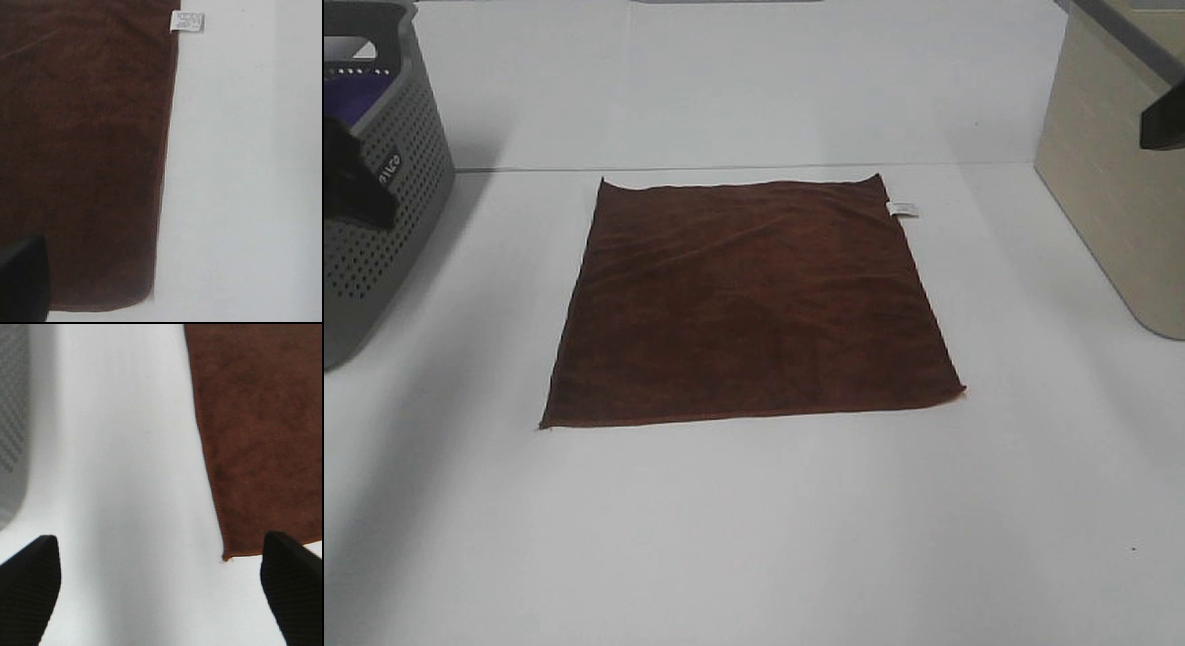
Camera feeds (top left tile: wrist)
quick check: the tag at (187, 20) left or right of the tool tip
left
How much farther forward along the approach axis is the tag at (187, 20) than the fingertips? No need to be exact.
16 inches
